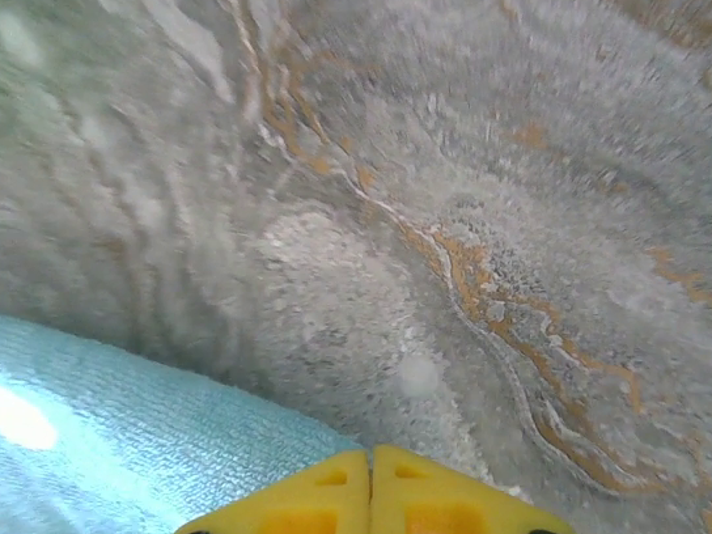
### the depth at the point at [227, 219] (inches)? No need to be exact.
7 inches

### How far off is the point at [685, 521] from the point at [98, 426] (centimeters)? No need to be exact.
16 centimeters

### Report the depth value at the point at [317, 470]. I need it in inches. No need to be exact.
3 inches

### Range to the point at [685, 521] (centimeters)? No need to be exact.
12 centimeters

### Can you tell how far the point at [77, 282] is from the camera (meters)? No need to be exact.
0.18 meters

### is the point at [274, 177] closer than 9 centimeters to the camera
no

